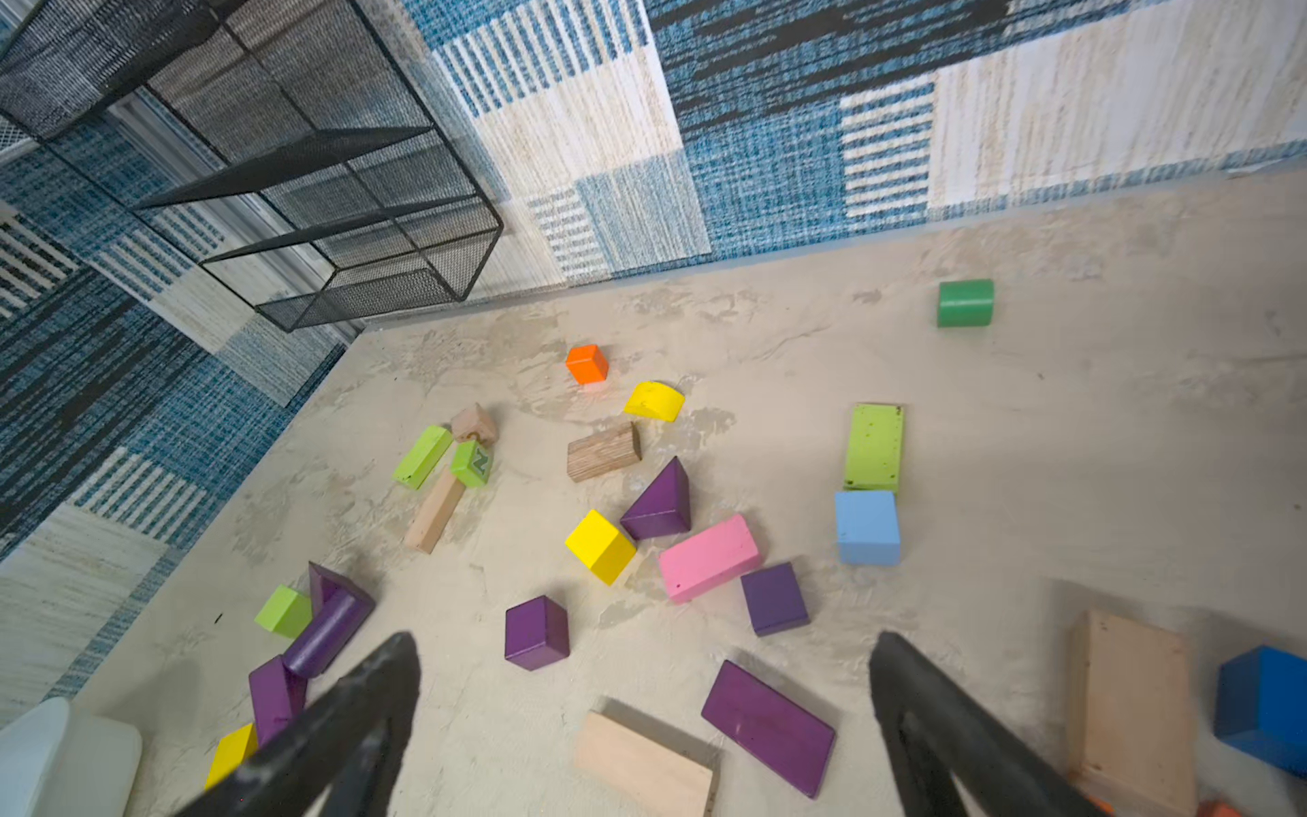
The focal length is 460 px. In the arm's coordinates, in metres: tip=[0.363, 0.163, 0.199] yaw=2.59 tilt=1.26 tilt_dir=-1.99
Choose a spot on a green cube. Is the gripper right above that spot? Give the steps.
Green cube: at (873, 461)
Spot straight below the gripper: (785, 785)
Gap right in the picture ≈ 0.085 m
Gap up in the picture ≈ 0.145 m
Picture right, in the arm's axes = (cos(yaw), sin(yaw)) = (cos(2.59), sin(2.59)) = (-0.852, 0.524)
Picture up, in the arm's axes = (-sin(yaw), cos(yaw)) = (-0.524, -0.852)
Move = gap right × picture right + gap up × picture up = 0.085 × (-0.852, 0.524) + 0.145 × (-0.524, -0.852) = (-0.148, -0.079) m
Target = tip + move = (0.363, 0.163) + (-0.148, -0.079) = (0.215, 0.084) m
Length of the move = √((-0.148)² + (-0.079)²) = 0.168 m
Lined up (within 0.02 m)? 0.168 ≥ 0.02, so no
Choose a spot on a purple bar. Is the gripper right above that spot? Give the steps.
Purple bar: at (755, 716)
Spot straight below the gripper: (785, 785)
Gap right in the picture ≈ -0.009 m
Gap up in the picture ≈ 0.026 m
Picture right, in the arm's axes = (cos(yaw), sin(yaw)) = (cos(2.59), sin(2.59)) = (-0.852, 0.524)
Picture up, in the arm's axes = (-sin(yaw), cos(yaw)) = (-0.524, -0.852)
Move = gap right × picture right + gap up × picture up = -0.009 × (-0.852, 0.524) + 0.026 × (-0.524, -0.852) = (-0.006, -0.027) m
Target = tip + move = (0.363, 0.163) + (-0.006, -0.027) = (0.357, 0.136) m
Length of the move = √((-0.006)² + (-0.027)²) = 0.028 m
Lined up (within 0.02 m)? 0.028 ≥ 0.02, so no
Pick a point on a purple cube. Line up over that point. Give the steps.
Purple cube: at (538, 645)
Spot straight below the gripper: (785, 785)
Gap right in the picture ≈ -0.131 m
Gap up in the picture ≈ 0.066 m
Picture right, in the arm's axes = (cos(yaw), sin(yaw)) = (cos(2.59), sin(2.59)) = (-0.852, 0.524)
Picture up, in the arm's axes = (-sin(yaw), cos(yaw)) = (-0.524, -0.852)
Move = gap right × picture right + gap up × picture up = -0.131 × (-0.852, 0.524) + 0.066 × (-0.524, -0.852) = (0.077, -0.125) m
Target = tip + move = (0.363, 0.163) + (0.077, -0.125) = (0.440, 0.038) m
Length of the move = √(0.077² + (-0.125)²) = 0.147 m
Lined up before moving (within 0.02 m)? 0.147 ≥ 0.02, so no
